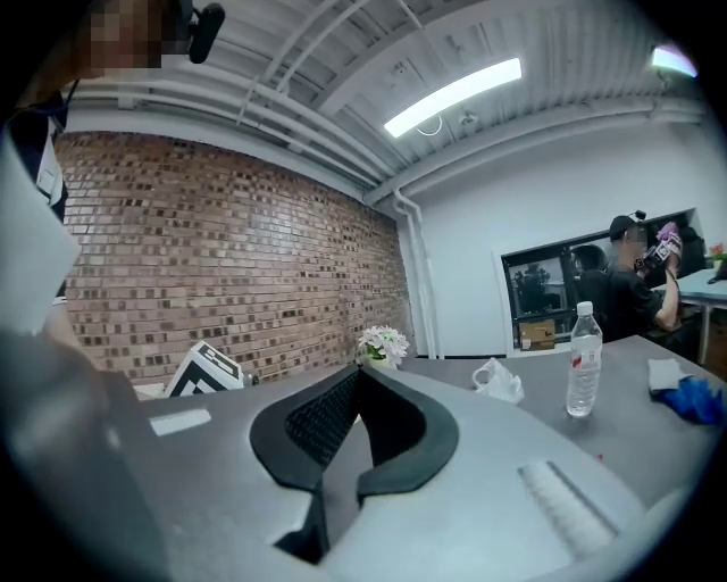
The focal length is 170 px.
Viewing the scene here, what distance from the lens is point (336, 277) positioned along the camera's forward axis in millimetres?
1593

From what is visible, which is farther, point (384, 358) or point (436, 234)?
point (436, 234)

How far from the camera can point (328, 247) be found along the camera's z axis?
159.2 cm

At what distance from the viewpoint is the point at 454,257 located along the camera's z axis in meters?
2.069

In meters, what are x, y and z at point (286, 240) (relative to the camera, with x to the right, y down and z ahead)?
(-0.592, -0.344, 1.277)

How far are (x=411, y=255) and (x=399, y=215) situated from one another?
0.730 metres

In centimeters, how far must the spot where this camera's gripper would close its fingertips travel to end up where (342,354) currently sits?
149.0

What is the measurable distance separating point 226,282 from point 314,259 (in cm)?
71.5

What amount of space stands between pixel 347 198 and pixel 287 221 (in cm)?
91.6

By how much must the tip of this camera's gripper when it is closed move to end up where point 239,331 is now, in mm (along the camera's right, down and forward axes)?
(-750, 243, 804)

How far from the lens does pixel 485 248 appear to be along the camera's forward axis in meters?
1.823

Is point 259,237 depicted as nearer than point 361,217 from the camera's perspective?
Yes

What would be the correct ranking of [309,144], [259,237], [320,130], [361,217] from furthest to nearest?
[361,217]
[309,144]
[320,130]
[259,237]

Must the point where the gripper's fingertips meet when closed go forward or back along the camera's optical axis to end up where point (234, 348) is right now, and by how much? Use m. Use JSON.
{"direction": "forward", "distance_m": 0.760}

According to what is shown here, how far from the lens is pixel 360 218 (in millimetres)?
2048

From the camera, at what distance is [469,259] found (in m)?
1.952

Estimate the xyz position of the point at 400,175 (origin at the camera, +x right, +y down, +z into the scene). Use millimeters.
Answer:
(475, -1317, 1859)

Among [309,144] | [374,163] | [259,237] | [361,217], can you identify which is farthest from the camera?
[361,217]

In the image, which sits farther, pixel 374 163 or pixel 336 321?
pixel 374 163

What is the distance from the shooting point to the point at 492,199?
1.717 meters

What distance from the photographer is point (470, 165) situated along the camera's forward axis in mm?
1513

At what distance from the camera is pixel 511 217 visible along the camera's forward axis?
159.0 centimetres

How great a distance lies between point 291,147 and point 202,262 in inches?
53.95

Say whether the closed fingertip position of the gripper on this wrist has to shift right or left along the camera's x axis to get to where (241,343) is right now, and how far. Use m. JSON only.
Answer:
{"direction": "left", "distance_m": 0.737}

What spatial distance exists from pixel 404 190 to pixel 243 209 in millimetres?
1844

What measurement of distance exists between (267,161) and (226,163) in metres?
0.371

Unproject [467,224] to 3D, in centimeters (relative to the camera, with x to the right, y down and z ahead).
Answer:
(137.5, -76.8, 195.2)
